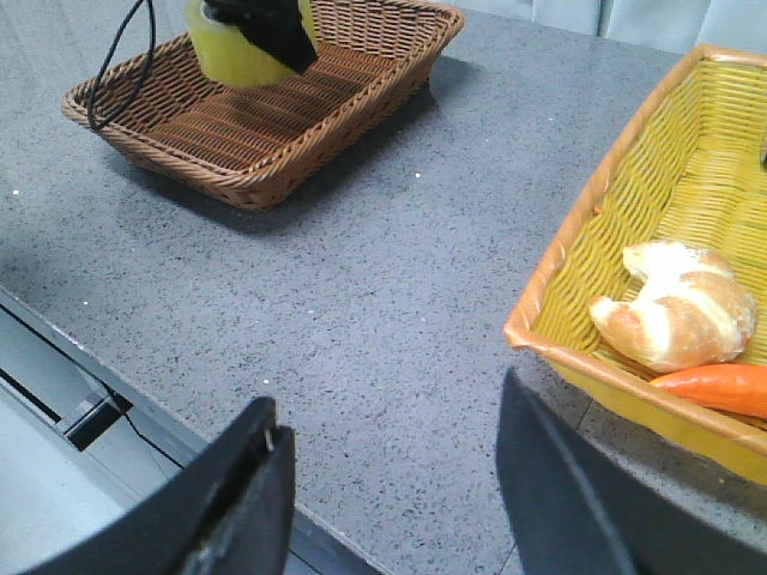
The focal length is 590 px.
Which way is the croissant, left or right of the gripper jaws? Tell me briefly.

Right, as far as I can tell.

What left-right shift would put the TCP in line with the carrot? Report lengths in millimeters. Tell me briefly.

About 182 mm to the right, I think.

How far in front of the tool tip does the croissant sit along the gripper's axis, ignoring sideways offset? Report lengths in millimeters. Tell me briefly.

It's 200 mm.

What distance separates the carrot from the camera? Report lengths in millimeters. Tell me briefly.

I'd estimate 312 mm.

